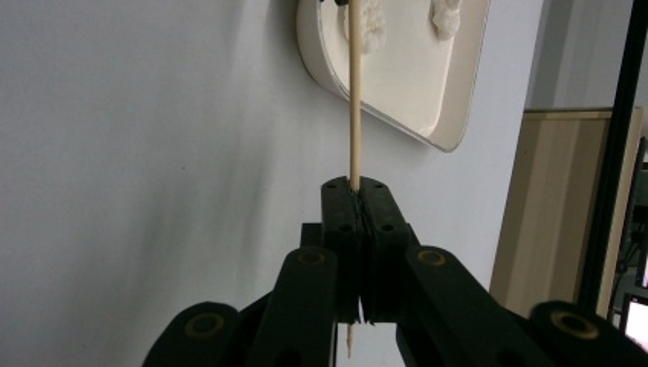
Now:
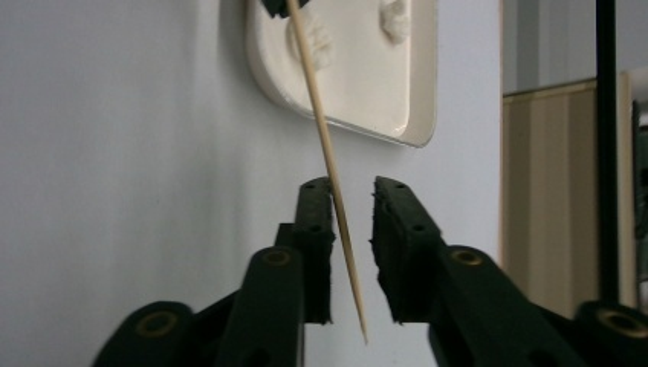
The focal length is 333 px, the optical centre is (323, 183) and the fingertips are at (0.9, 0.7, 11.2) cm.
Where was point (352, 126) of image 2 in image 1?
[387, 118]
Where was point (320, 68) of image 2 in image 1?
[368, 51]
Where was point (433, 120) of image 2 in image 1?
[464, 124]
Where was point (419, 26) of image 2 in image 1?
[466, 25]
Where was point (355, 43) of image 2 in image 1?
[403, 32]
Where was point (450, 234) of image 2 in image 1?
[449, 244]
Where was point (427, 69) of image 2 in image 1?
[466, 72]
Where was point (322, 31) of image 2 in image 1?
[377, 12]
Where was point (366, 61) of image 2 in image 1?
[410, 53]
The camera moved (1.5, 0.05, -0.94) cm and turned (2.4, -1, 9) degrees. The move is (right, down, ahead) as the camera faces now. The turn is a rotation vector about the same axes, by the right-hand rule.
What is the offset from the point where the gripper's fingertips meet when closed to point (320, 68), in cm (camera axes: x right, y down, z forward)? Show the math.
Same point in image 1: (368, 51)
Lens distortion: small
Corrected for the turn = (368, 51) rotated by (-2.4, 1, -9) degrees = (353, 61)
Shift in x = 353 - 320 = 33 px
Pixels from centre = 353 - 323 = 30 px
Depth = (focal length * move right - pixels from centre * move ahead) / shift = (333 * 1.5 - 30 * (-0.94)) / 33 = (499.5 - (-28.2)) / 33 = 527.7 / 33 = 16.0 cm
Right of the camera = (x - centre x) * depth / focal length = (320 - 323) * 16.0 / 333 = -0.1 cm
Down from the camera = (y - centre y) * depth / focal length = (68 - 183) * 16.0 / 333 = -5.5 cm
From the fingertips = (right, down, depth) - fingertips = (-0.1, -5.5, 16.0) - (0.9, 0.7, 11.2) = (-1.0, -6.2, 4.8) cm
Between the fingers? no
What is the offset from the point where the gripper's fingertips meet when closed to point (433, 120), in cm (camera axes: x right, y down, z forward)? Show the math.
Same point in image 1: (464, 124)
Lens distortion: small
Corrected for the turn = (464, 124) rotated by (-2.4, 1, -9) degrees = (460, 116)
Shift in x = 460 - 433 = 27 px
Pixels from centre = 460 - 323 = 137 px
Depth = (focal length * move right - pixels from centre * move ahead) / shift = (333 * 1.5 - 137 * (-0.94)) / 27 = (499.5 - (-128.78)) / 27 = 628.28 / 27 = 23.3 cm
Right of the camera = (x - centre x) * depth / focal length = (433 - 323) * 23.3 / 333 = 7.7 cm
Down from the camera = (y - centre y) * depth / focal length = (120 - 183) * 23.3 / 333 = -4.4 cm
From the fingertips = (right, down, depth) - fingertips = (7.7, -4.4, 23.3) - (0.9, 0.7, 11.2) = (6.8, -5.1, 12.1) cm
Between the fingers? no
